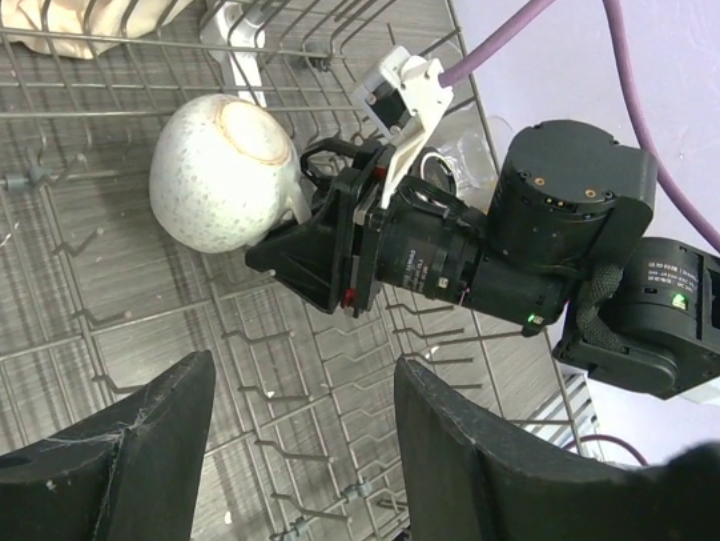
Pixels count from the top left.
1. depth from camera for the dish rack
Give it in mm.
Approximately 362 millimetres.
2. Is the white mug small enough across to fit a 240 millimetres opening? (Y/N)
Y
